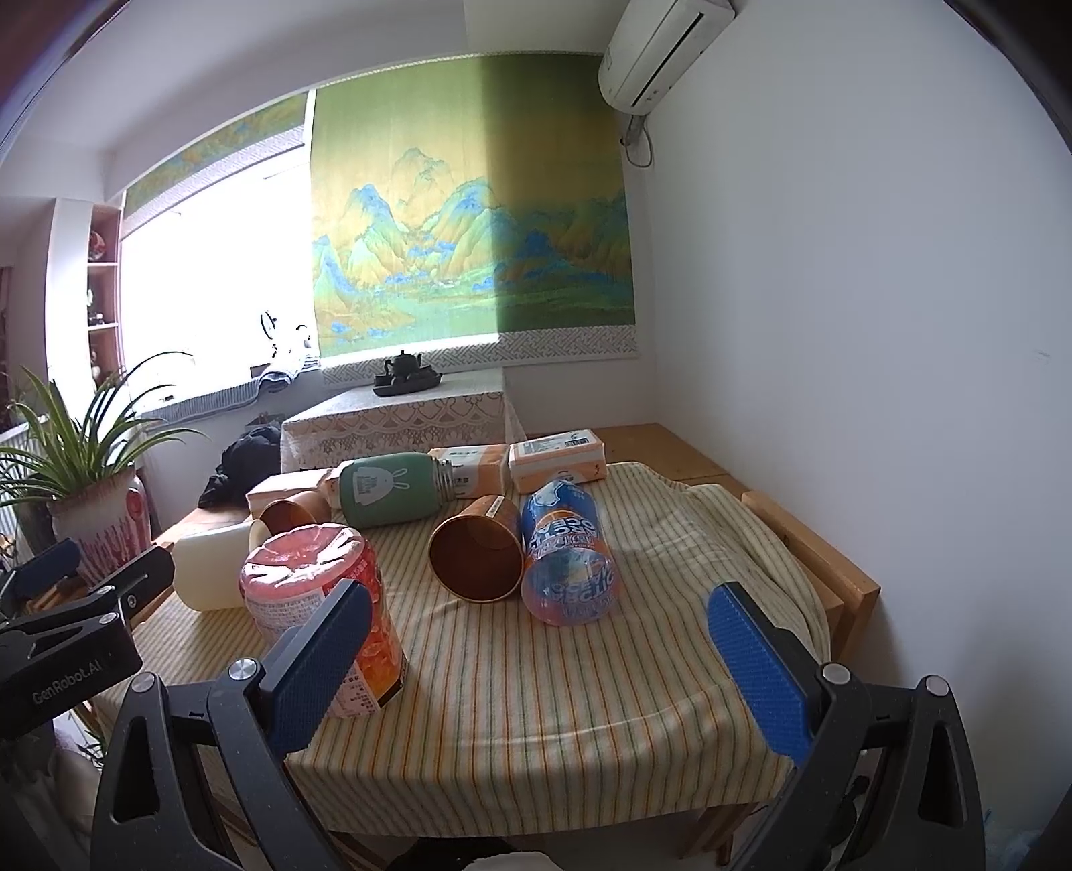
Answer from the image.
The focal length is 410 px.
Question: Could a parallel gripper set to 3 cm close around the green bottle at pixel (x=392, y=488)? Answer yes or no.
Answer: No

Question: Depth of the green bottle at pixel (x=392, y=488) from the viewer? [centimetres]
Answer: 41.2 cm

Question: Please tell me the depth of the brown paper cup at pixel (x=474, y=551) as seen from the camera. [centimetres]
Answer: 32.4 cm

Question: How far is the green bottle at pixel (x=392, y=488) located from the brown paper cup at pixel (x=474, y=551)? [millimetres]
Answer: 141 mm

